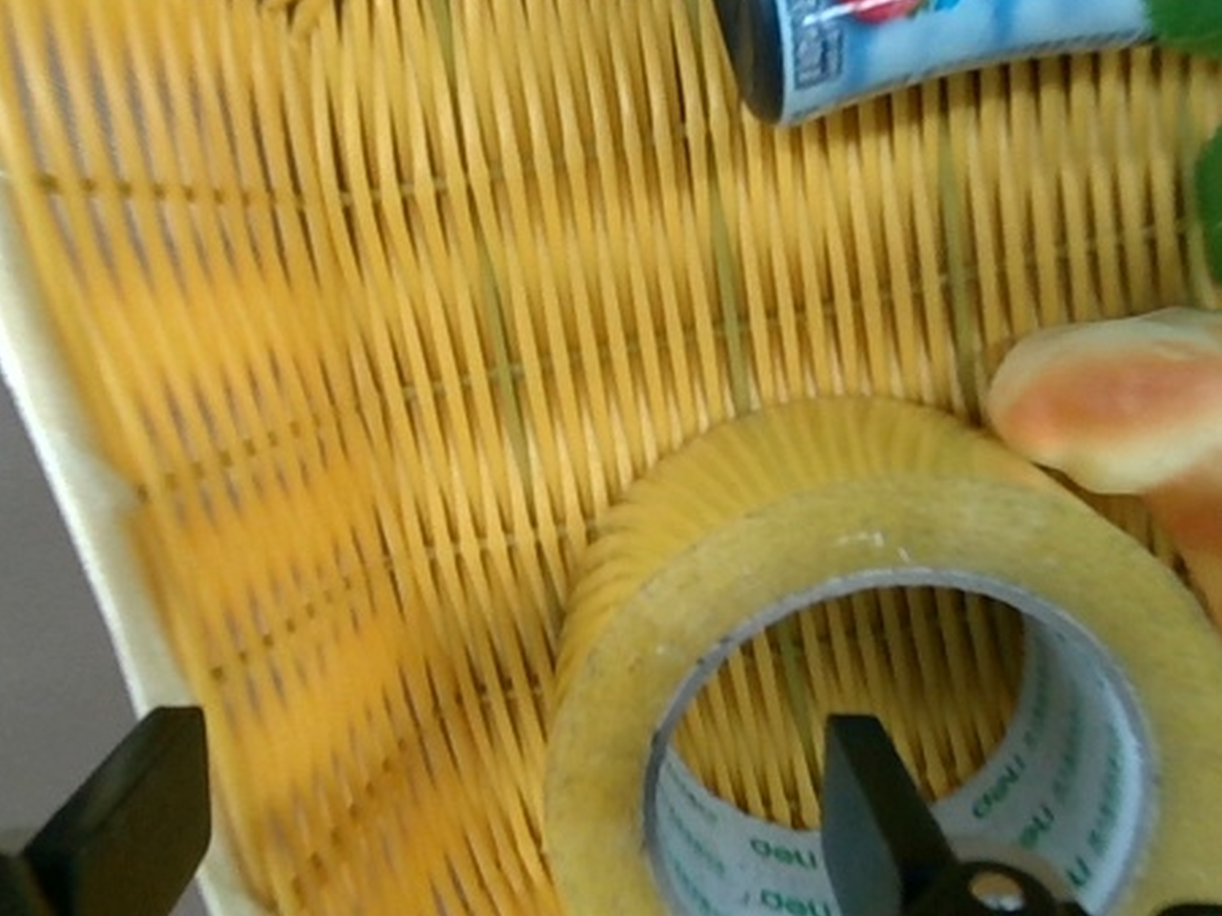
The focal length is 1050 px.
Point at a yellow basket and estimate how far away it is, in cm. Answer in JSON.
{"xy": [367, 204], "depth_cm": 19.7}
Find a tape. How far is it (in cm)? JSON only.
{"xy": [800, 508], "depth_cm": 15.7}
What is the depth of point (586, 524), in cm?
21.0
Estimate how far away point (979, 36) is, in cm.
15.2
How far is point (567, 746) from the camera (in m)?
0.165
